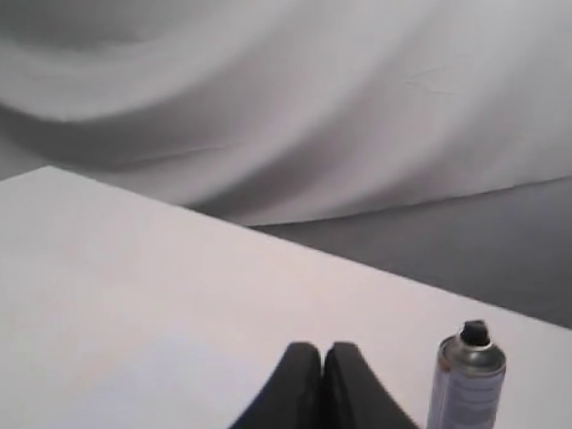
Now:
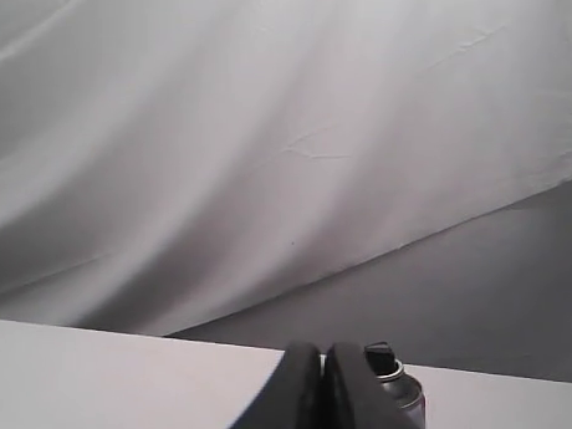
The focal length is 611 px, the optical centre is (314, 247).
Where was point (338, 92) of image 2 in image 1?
[473, 32]
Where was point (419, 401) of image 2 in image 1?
[501, 370]
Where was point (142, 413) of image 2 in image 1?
[265, 311]
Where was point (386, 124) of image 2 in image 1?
[513, 72]
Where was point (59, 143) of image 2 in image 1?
[199, 38]
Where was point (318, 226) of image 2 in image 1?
[428, 157]
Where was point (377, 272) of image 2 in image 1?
[475, 208]
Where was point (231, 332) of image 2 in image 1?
[331, 235]
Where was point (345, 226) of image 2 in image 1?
[453, 161]
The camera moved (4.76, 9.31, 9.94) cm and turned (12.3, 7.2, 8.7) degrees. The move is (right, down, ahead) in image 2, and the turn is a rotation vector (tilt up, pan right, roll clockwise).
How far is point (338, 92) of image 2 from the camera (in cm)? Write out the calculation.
Match in image 1: (473, 32)
Lens distortion: small
Without the rotation = (473, 32) rotated by (-12.3, -7.2, -8.7) degrees = (365, 160)
Shift in y = 160 − 92 = 68 px
Pixels from centre = 160 − 247 = -87 px
Depth = (focal length × move down − pixels from centre × move ahead) / shift = (611 × 9.31 − (-87) × 9.94) / 68 = (5688.41 − (-864.78)) / 68 = 6553.19 / 68 = 96.4 cm
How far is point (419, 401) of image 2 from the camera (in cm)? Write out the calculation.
Match in image 1: (501, 370)
Lens distortion: small
Without the rotation = (501, 370) rotated by (-12.3, -7.2, -8.7) degrees = (456, 482)
Shift in y = 482 − 401 = 81 px
Pixels from centre = 482 − 247 = 235 px
Depth = (focal length × move down − pixels from centre × move ahead) / shift = (611 × 9.31 − 235 × 9.94) / 81 = (5688.41 − 2335.9) / 81 = 3352.51 / 81 = 41.4 cm
